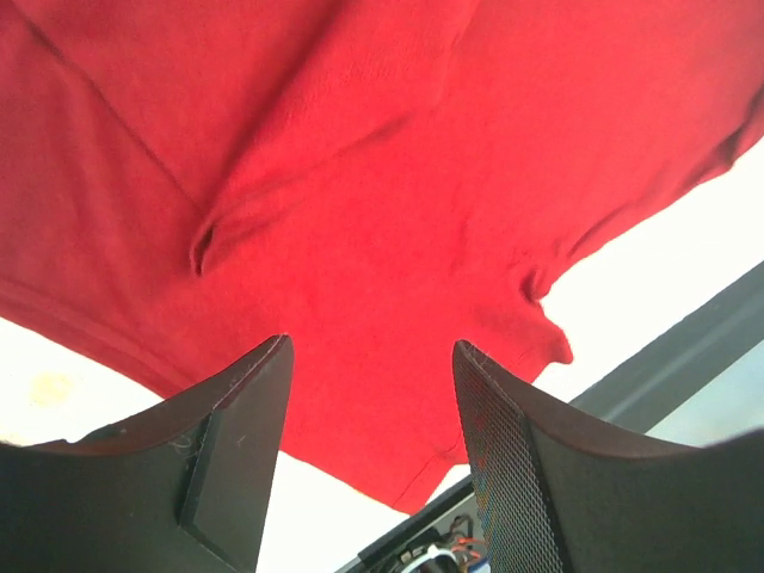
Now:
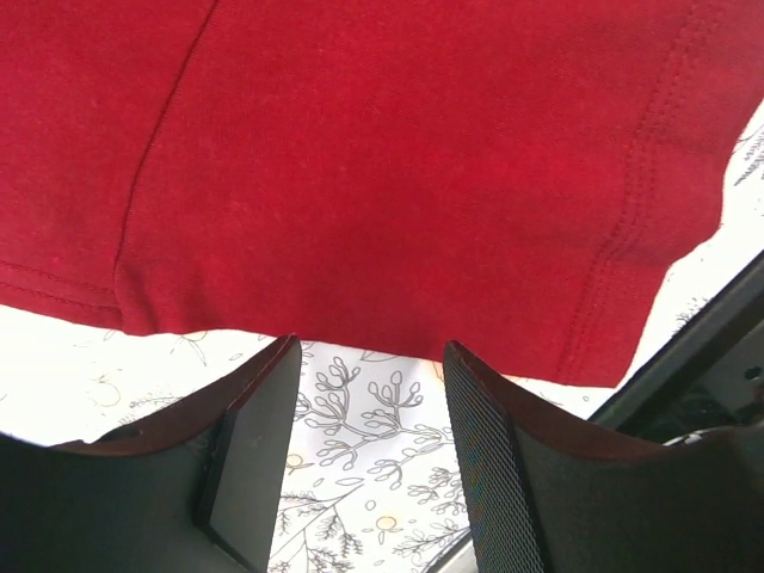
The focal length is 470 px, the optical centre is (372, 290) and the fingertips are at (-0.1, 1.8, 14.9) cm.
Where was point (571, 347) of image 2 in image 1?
[406, 491]
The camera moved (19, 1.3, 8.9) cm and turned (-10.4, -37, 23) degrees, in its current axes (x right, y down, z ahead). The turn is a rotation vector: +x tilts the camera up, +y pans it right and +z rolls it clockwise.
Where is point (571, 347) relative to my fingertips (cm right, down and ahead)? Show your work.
In image 1: (406, 491)
Lens distortion: small
Corrected for the turn = (406, 491) rotated by (10.4, 37, -23) degrees = (854, 339)
Shift in x = 854 - 571 = 283 px
Pixels from centre = 854 - 372 = 482 px
Depth = (focal length * move right - pixels from centre * move ahead) / shift = (470 * 19 - 482 * 8.9) / 283 = (8930 - 4289.8) / 283 = 4640.2 / 283 = 16.4 cm
Right of the camera = (x - centre x) * depth / focal length = (571 - 372) * 16.4 / 470 = 6.9 cm
Down from the camera = (y - centre y) * depth / focal length = (347 - 290) * 16.4 / 470 = 2.0 cm
Offset = (right, down, depth) - fingertips = (6.9, 2.0, 16.4) - (-0.1, 1.8, 14.9) = (7.0, 0.2, 1.5) cm
If I closed now, would that point be between the fingertips? no
